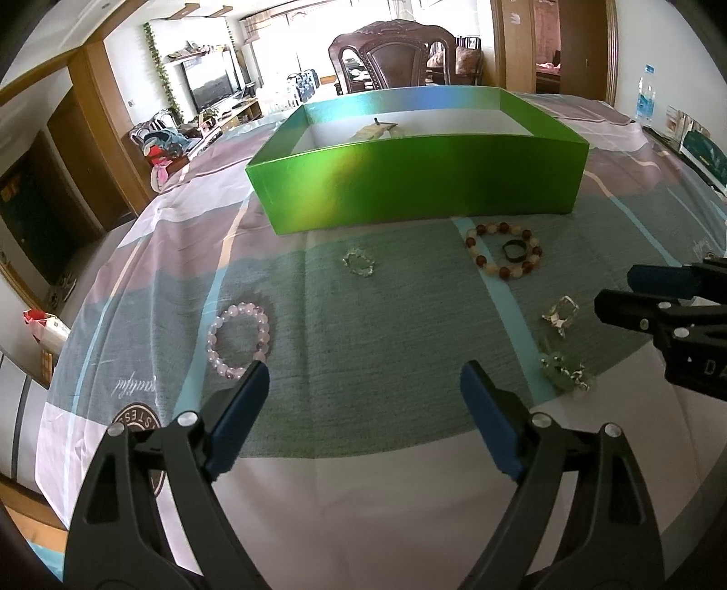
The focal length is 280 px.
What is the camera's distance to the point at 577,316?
5.57 inches

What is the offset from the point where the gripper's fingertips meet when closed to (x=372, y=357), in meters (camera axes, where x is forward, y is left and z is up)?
(0.023, -0.005, -0.004)

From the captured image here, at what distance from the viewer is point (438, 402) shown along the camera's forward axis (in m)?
0.130

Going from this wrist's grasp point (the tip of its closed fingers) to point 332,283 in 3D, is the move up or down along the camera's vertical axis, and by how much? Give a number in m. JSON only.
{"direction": "up", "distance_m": 0.038}

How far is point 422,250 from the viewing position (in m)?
0.199

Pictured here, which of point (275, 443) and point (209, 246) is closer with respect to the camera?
point (275, 443)

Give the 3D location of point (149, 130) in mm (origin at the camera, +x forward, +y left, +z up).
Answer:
(2045, 2386, 1753)

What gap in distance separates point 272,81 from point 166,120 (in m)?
2.785

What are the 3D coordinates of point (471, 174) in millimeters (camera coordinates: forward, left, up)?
(184, -80, 84)

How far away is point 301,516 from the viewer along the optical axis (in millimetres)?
100

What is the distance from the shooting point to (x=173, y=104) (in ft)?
7.904

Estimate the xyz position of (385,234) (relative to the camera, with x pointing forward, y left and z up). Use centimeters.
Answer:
(21.7, -1.7, 4.2)

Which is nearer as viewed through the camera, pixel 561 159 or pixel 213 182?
pixel 561 159

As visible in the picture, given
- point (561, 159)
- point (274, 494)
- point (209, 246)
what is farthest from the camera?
point (209, 246)

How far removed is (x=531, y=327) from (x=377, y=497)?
5.00 inches

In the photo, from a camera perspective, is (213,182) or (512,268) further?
(213,182)

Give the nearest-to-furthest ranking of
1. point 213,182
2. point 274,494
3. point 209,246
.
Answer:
point 274,494, point 209,246, point 213,182

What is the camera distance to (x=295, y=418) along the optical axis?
0.445 ft

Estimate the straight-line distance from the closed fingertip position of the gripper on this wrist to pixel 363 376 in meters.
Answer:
0.021

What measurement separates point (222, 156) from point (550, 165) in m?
0.545

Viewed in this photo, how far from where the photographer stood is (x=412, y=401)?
0.133m

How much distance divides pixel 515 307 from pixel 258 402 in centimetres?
15.2

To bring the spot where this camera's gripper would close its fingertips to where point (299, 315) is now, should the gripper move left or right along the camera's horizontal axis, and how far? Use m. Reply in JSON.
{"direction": "left", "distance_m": 0.042}

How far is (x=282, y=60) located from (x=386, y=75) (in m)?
5.102

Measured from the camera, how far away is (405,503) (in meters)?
0.100

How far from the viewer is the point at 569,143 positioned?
148 mm

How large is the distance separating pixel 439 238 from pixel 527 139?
0.343ft
